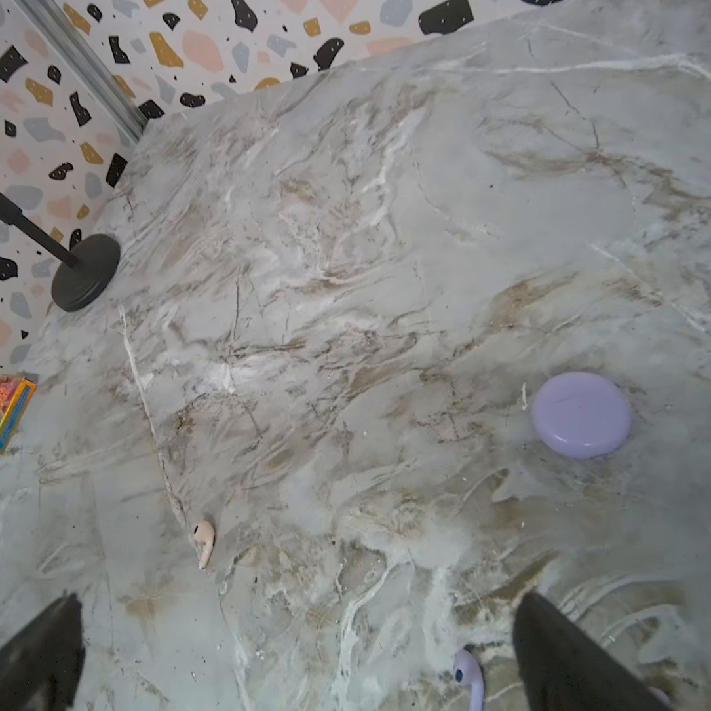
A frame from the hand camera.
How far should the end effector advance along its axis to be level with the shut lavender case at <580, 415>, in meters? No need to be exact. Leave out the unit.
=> 0.15
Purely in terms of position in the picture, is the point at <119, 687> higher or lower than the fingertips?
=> lower
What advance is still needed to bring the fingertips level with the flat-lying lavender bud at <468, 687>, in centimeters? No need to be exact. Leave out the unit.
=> 8
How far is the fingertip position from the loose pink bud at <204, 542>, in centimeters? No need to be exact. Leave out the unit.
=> 28
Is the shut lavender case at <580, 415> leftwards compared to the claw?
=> nope
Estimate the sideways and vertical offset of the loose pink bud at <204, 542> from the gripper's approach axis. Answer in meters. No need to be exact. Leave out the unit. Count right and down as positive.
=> [-0.07, 0.19]
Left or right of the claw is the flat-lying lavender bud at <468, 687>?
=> right
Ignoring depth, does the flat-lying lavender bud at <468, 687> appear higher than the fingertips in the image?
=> nope
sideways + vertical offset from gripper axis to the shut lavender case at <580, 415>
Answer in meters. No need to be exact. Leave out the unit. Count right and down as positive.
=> [0.17, 0.05]
